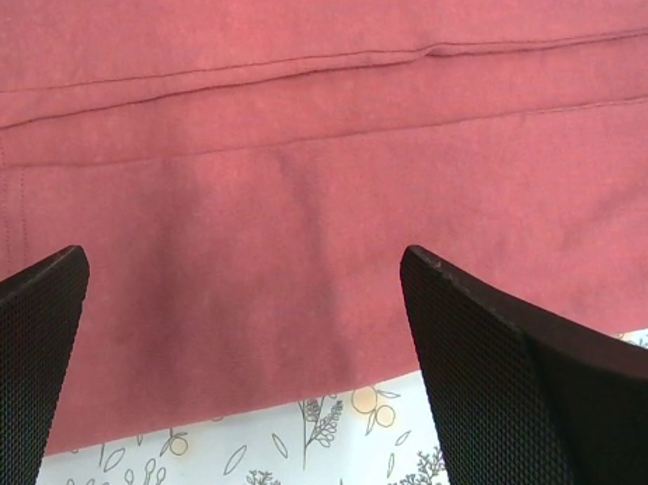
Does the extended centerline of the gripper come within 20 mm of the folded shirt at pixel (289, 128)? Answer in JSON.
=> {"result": false}
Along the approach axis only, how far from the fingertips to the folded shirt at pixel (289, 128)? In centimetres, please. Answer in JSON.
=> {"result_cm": 8.2}
